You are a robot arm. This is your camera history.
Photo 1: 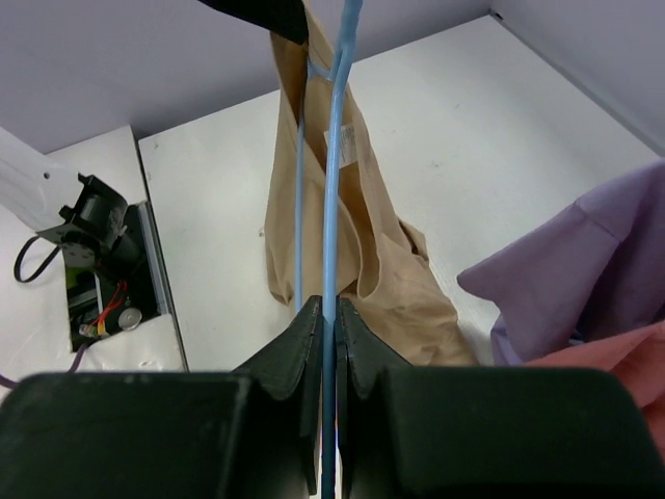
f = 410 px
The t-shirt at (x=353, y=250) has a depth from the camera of 13.9 inches.
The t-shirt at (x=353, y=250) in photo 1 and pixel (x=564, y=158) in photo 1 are 16.6 inches apart.
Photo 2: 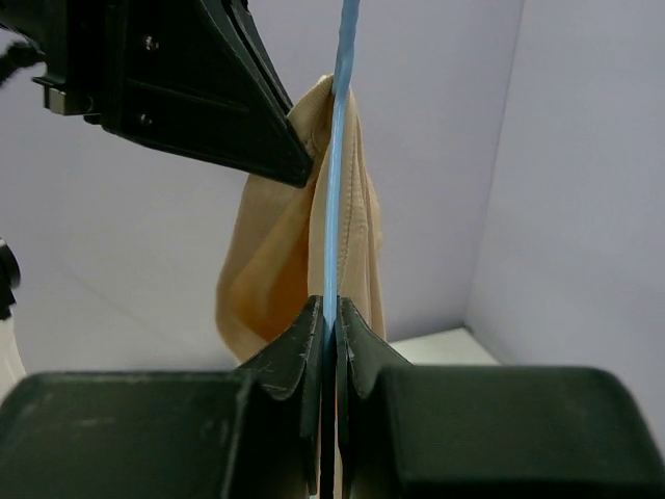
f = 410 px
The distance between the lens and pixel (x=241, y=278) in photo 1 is 21.2 inches.
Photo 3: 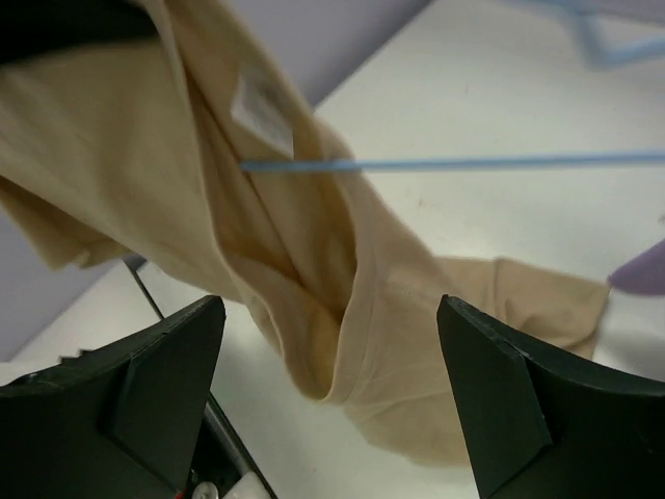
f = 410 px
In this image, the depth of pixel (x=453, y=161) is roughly 18.9 inches.
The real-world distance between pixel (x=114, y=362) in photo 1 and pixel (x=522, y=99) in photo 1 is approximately 28.0 inches.
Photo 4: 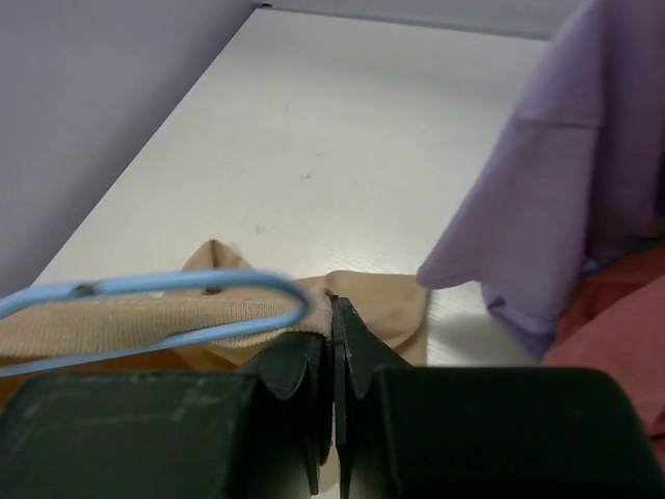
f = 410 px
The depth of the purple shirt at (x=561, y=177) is 7.6 inches.
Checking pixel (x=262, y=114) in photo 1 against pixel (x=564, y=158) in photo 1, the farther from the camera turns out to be pixel (x=262, y=114) in photo 1.
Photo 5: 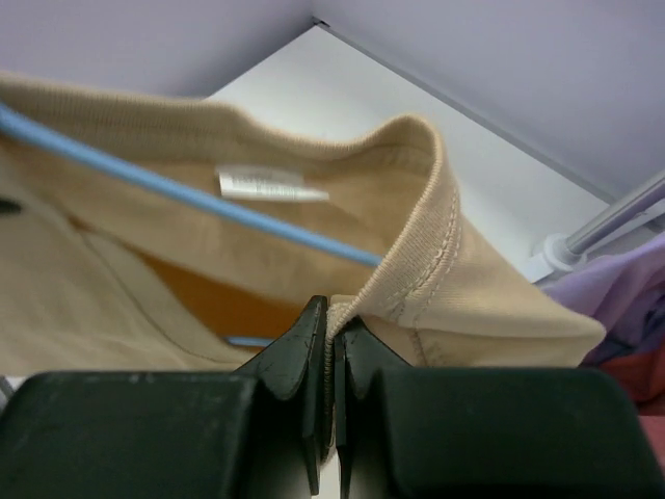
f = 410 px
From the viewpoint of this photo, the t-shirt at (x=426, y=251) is 4.6 inches away.
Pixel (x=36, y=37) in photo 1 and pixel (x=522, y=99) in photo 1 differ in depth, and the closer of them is pixel (x=36, y=37) in photo 1.
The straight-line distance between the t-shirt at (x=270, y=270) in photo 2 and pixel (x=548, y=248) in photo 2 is 26.6 inches.
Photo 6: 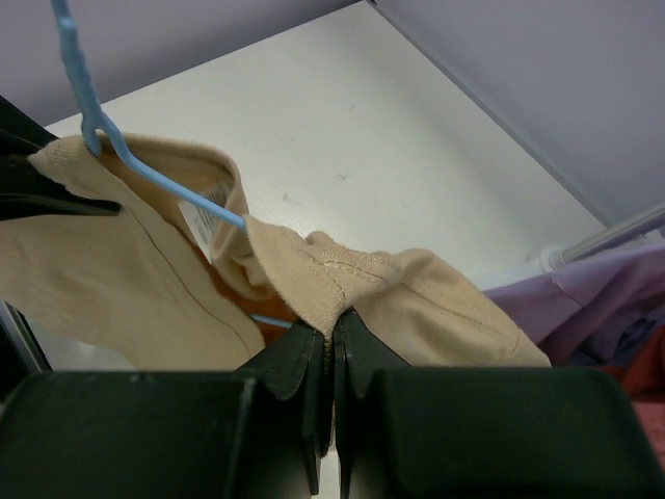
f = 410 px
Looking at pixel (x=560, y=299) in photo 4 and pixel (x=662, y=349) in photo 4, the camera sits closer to pixel (x=662, y=349) in photo 4.
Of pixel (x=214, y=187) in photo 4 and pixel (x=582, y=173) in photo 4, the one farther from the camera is pixel (x=214, y=187) in photo 4.
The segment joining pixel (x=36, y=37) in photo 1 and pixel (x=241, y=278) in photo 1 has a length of 17.3 inches.
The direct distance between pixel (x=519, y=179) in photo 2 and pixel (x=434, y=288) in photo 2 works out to 11.3 inches.
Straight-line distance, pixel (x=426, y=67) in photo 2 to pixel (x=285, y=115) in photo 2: 23.9 inches.
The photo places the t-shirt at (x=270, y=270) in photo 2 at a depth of 7.5 inches.
